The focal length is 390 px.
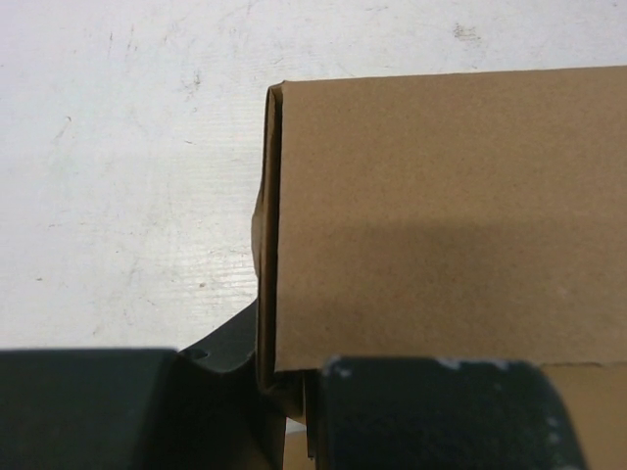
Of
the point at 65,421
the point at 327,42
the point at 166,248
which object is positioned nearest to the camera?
the point at 65,421

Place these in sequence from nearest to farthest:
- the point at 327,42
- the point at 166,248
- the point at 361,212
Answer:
the point at 361,212 → the point at 166,248 → the point at 327,42

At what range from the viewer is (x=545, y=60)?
264 millimetres

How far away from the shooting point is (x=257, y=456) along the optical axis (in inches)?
2.74

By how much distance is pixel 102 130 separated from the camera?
271mm

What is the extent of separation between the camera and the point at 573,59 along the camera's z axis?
0.263m

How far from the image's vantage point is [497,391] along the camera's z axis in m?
0.031

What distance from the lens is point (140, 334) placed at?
0.794 ft

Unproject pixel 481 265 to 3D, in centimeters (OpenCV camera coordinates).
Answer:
(2.8, 0.4, 6.2)

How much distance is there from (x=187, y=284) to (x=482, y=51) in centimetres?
25.7

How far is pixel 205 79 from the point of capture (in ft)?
0.900

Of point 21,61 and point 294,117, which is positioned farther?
point 21,61

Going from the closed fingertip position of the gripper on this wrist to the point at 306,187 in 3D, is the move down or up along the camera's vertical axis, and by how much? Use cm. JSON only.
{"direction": "up", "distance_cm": 2.6}

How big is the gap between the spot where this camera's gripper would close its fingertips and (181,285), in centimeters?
12.6

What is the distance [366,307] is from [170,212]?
0.223 m

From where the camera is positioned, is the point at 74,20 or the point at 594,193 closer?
the point at 594,193

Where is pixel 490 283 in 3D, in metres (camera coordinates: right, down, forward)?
(0.028, 0.007, 0.061)

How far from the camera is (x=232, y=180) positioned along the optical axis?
0.259m

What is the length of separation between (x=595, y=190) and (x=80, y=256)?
0.910 feet

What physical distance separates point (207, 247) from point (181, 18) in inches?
6.96

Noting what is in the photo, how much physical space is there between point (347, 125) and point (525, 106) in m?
0.036

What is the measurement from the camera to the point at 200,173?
26.1 cm

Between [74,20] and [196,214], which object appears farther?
[74,20]

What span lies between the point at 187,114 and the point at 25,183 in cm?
12.3

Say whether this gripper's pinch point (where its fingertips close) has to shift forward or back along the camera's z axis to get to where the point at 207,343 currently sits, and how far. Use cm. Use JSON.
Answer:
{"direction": "back", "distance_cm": 6.8}

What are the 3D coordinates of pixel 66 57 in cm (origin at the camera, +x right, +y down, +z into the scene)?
(-18.3, -13.6, 28.4)

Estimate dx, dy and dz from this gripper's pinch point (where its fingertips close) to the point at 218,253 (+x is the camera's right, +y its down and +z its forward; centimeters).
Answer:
(-5.5, -0.8, 10.0)
